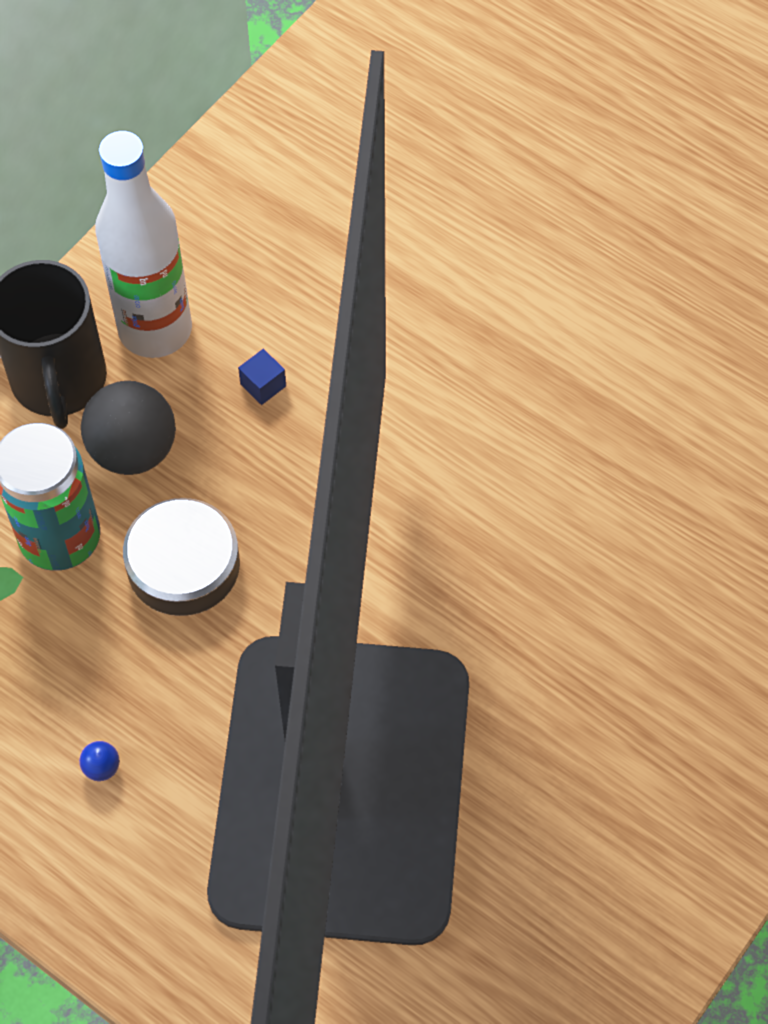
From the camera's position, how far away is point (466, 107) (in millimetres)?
1754

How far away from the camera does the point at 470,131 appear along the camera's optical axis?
5.718ft

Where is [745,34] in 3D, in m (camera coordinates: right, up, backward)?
(0.313, 0.414, -1.790)

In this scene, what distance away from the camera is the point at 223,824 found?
57.19 inches

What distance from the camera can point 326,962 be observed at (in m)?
1.417

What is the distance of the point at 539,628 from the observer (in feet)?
5.026

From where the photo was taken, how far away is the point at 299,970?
1.130 m

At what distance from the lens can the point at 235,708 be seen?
4.898ft

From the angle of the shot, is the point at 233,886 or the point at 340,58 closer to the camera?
the point at 233,886

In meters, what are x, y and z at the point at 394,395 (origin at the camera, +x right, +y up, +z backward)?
(0.008, 0.092, -1.624)

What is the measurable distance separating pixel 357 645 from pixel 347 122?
1.598 feet

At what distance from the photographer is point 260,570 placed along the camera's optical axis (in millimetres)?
1555

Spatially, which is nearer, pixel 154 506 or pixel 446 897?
pixel 446 897

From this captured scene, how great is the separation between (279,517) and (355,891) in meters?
0.303

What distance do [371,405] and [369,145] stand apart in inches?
9.33

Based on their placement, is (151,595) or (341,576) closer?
(341,576)

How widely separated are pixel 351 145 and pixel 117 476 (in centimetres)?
36.3
